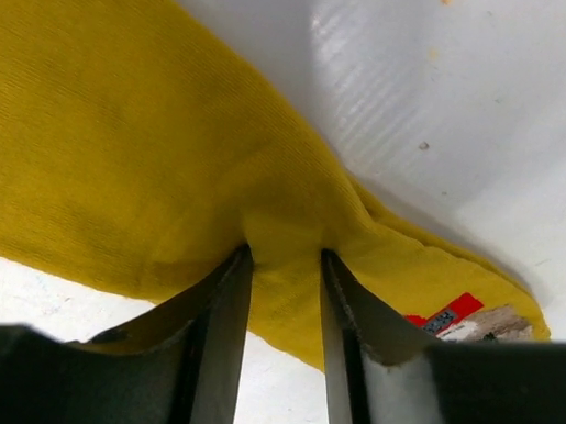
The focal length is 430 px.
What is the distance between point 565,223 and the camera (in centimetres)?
16.2

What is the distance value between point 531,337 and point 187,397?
184 mm

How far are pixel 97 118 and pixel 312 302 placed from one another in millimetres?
98

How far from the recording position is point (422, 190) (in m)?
0.142

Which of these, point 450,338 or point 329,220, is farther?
point 450,338

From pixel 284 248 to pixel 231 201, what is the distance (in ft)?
0.083

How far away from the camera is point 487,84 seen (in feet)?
0.389

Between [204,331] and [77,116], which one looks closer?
[204,331]

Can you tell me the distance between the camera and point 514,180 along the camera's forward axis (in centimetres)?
14.4

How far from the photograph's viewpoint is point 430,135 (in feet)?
0.419

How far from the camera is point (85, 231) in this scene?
13.5 cm

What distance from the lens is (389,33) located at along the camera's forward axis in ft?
0.349

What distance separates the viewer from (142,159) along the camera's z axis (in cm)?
12.1

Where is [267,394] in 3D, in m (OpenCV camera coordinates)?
(-0.008, 0.094, 0.221)

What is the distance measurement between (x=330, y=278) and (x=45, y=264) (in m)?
0.092

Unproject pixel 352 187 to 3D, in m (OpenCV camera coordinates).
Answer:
(0.021, -0.008, 0.131)

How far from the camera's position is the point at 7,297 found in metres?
0.151

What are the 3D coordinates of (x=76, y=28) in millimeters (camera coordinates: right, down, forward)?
(-46, -41, 97)

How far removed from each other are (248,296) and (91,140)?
62 mm

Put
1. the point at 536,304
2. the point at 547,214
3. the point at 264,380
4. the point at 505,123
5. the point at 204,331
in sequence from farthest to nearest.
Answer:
1. the point at 264,380
2. the point at 536,304
3. the point at 547,214
4. the point at 505,123
5. the point at 204,331

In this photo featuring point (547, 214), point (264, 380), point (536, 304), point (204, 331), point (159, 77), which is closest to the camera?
point (204, 331)

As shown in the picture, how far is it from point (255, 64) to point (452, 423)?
0.312ft

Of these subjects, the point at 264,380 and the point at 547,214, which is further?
the point at 264,380
